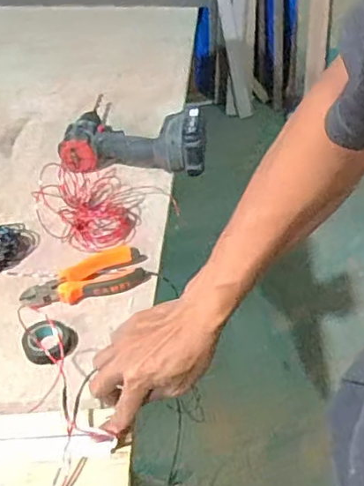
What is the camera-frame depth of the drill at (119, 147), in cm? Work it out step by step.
Opposite edges: (61, 139), (206, 143)
True span across the view ≈ 24.6 cm
Apparent span = √((206 − 61)² + (143 − 139)²) = 145 px
Focal length ≈ 570 px
Depth = focal length × true span ÷ apparent span = 570 × 24.6 ÷ 145 = 96.7 cm
